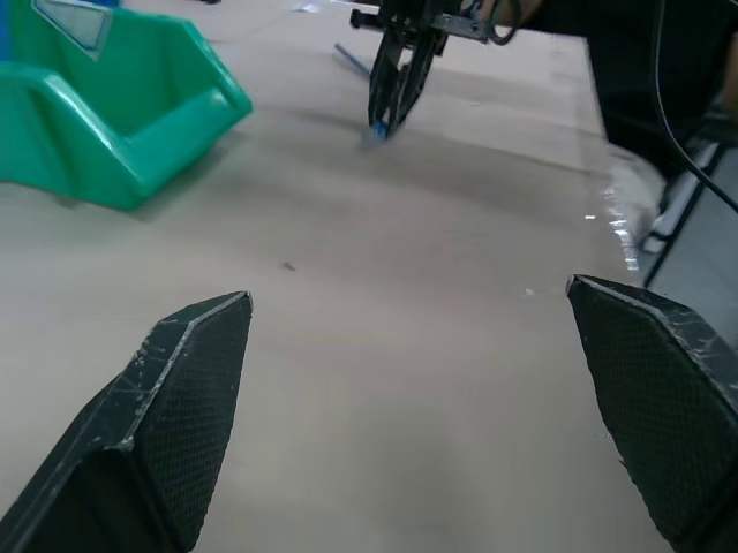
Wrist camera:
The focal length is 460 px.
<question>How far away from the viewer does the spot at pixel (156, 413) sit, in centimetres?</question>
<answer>6.0 centimetres</answer>
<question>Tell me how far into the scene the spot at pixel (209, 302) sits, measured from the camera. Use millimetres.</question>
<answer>89 millimetres</answer>
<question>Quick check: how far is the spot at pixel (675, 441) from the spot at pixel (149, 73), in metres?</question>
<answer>0.344 metres</answer>
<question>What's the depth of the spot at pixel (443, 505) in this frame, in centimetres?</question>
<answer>12.5 centimetres</answer>
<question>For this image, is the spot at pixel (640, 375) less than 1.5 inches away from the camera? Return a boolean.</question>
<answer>false</answer>
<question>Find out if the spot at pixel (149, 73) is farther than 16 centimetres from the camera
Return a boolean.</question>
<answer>true</answer>
